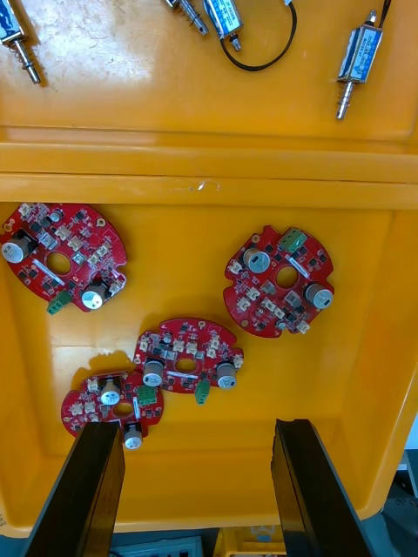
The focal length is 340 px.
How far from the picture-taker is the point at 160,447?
0.35 m

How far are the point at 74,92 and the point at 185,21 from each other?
0.08 meters

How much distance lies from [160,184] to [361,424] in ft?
0.93

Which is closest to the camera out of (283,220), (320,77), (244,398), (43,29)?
(43,29)

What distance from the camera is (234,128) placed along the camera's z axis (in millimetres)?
232

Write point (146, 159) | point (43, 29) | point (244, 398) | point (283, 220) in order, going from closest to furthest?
point (146, 159) → point (43, 29) → point (283, 220) → point (244, 398)

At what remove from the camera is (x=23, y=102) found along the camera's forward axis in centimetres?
21.8

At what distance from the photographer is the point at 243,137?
233mm

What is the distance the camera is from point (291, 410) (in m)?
0.34

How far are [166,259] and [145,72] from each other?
0.420 ft

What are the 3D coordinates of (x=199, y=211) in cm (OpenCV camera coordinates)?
(-0.1, -4.3, 25.3)

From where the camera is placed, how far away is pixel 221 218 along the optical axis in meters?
0.26

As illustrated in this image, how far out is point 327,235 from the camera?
0.27m

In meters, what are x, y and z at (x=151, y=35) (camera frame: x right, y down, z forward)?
(-0.030, -0.144, 0.208)

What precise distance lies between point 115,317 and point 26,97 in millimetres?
169

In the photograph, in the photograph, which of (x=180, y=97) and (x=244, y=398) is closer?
(x=180, y=97)

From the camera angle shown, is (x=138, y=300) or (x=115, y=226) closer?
(x=115, y=226)

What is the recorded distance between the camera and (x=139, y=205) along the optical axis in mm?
248

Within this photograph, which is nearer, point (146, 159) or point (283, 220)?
point (146, 159)

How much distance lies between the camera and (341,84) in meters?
0.23

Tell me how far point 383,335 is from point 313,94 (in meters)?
0.19

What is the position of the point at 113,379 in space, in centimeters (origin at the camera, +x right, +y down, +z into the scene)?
(-7.4, 9.4, 29.1)

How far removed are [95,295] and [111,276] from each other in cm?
1.9
